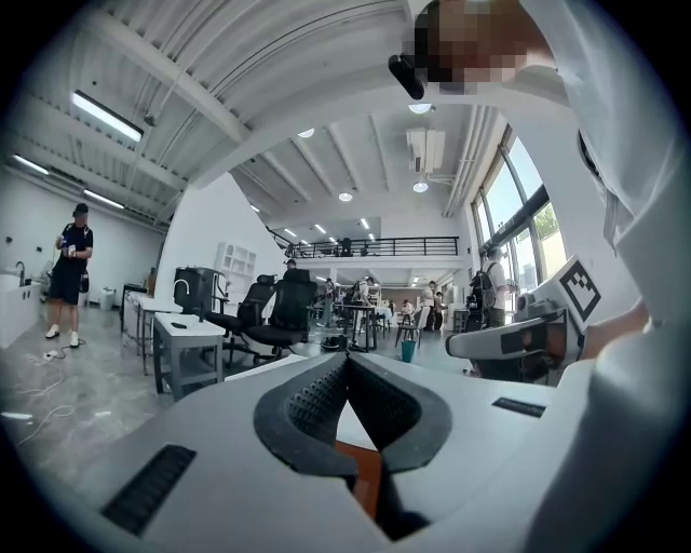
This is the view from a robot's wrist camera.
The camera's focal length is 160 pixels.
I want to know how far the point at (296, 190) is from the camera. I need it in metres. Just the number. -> 7.500
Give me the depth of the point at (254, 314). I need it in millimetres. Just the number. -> 1581
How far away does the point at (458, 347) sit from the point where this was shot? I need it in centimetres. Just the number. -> 13.2
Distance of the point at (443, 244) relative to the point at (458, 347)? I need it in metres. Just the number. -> 7.337
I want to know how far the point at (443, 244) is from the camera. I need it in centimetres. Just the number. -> 618.9
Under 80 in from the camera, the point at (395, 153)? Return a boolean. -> false
